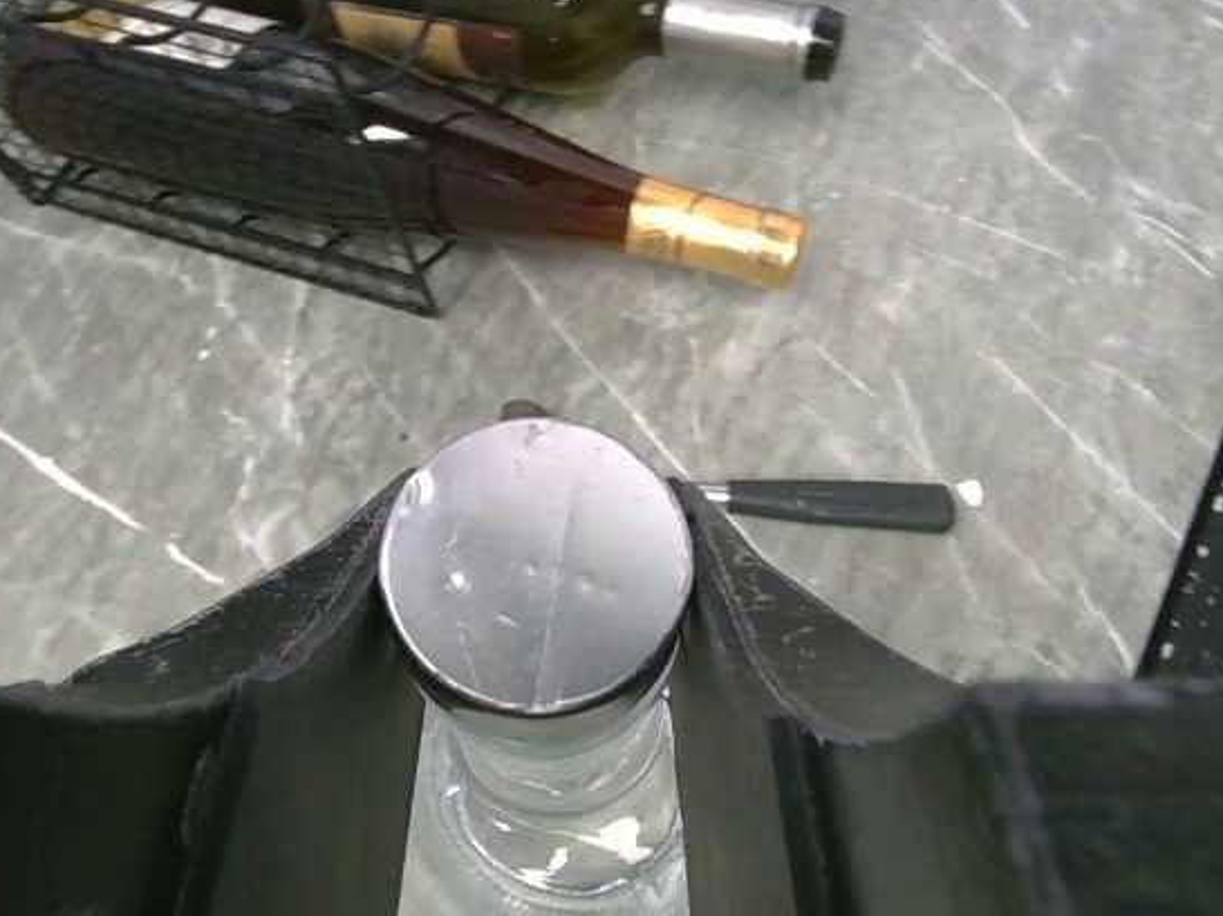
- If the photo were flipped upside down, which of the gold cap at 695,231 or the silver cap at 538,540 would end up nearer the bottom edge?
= the gold cap
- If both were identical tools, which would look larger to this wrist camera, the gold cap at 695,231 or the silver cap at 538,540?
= the silver cap
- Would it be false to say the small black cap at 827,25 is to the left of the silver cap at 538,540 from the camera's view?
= yes
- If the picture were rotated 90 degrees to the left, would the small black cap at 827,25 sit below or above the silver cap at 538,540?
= above
